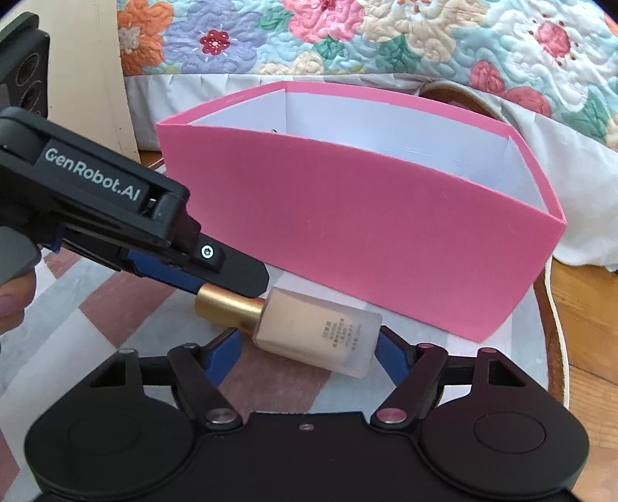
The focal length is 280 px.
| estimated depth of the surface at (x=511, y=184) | 20.6 centimeters. |
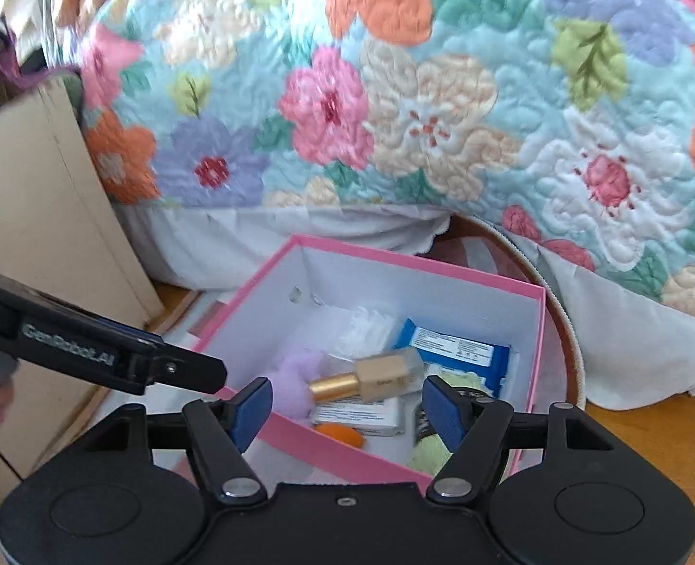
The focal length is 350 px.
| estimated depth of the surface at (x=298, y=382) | 35.7 centimeters. |
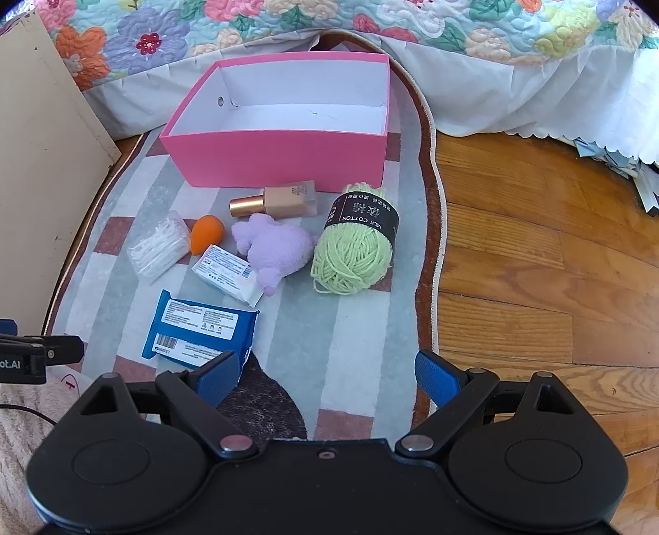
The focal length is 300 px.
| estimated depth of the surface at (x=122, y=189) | 44.1 centimeters. |
